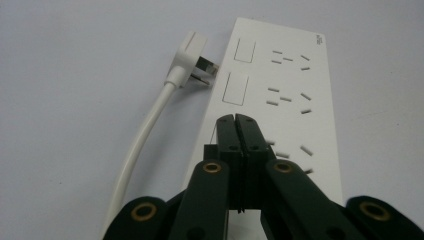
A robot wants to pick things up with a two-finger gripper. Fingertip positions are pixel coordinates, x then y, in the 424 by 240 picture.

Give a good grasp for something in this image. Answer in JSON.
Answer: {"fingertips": [[142, 113], [181, 127]]}

